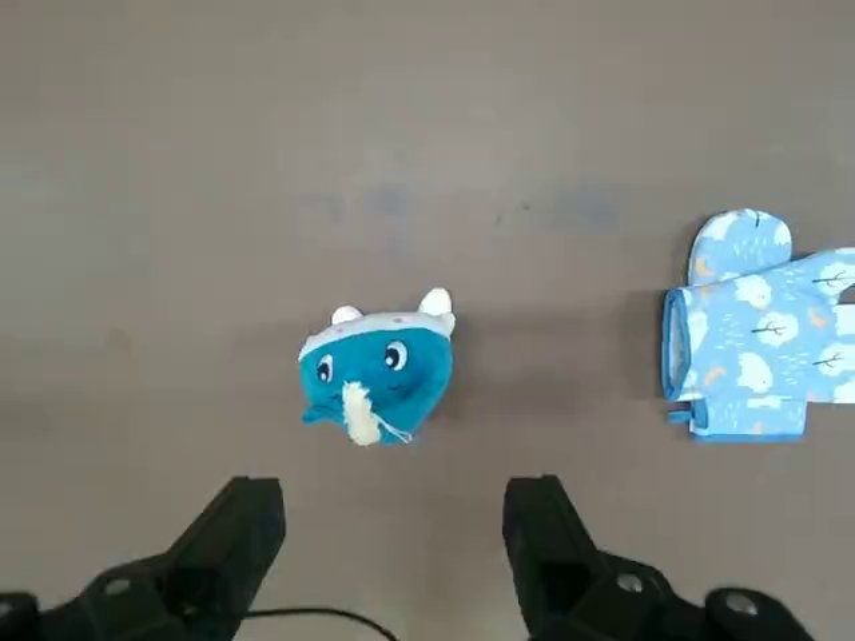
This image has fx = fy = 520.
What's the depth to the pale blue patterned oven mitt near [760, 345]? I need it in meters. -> 0.552m
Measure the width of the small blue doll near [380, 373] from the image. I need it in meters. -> 0.136m
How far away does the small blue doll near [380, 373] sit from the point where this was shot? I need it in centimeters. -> 41.9cm
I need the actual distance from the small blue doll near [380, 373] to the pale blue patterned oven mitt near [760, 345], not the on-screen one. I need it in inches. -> 16.5in
